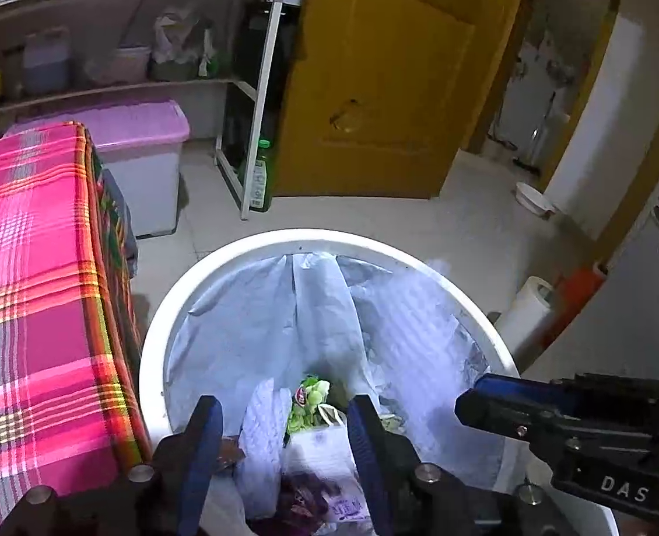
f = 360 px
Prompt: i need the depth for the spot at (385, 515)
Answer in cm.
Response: 6.6 centimetres.

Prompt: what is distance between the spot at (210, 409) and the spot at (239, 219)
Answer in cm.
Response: 104.6 centimetres.

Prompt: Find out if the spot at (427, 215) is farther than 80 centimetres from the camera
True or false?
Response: True.

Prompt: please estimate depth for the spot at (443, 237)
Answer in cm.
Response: 136.1 centimetres.

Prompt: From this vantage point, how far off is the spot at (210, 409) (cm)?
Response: 10.1 centimetres.

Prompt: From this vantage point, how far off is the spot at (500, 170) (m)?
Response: 2.521 metres.

